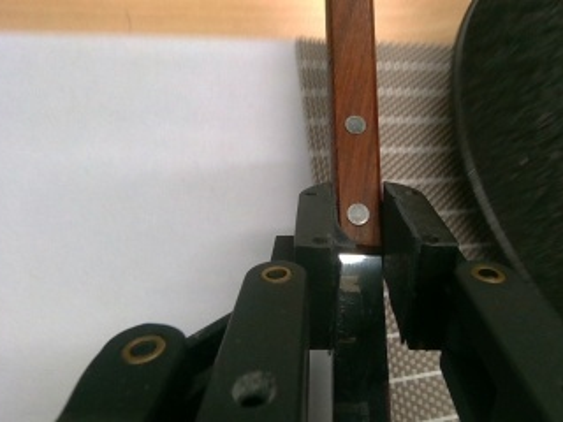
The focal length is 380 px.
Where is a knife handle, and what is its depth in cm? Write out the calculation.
Pixel: (350, 29)
Edges: (332, 125), (376, 123)
Span in pixels = √((376 - 332)² + (125 - 123)²) = 44 px
True span ≈ 1.1 cm
Distance from the camera = focal length × true span / span in pixels = 380 × 1.1 / 44 = 9.5 cm
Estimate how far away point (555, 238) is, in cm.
12.4
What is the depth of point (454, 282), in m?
0.07
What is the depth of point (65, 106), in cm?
12.5
